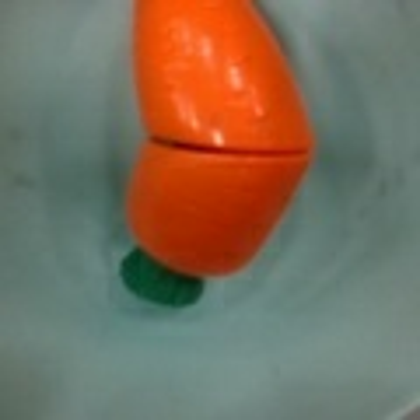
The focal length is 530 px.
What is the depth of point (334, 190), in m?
0.139
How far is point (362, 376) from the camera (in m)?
0.118
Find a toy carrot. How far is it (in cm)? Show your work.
Position in the image: (229, 145)
Opposite edges: (147, 142), (308, 148)
Size in the image = sqrt((308 - 147)^2 + (148 - 142)^2) = 161 px
Real size: about 3.2 cm
Distance from the camera = focal length * real size / size in the image = 530 * 3.2 / 161 = 10.5 cm
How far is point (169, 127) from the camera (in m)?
0.103
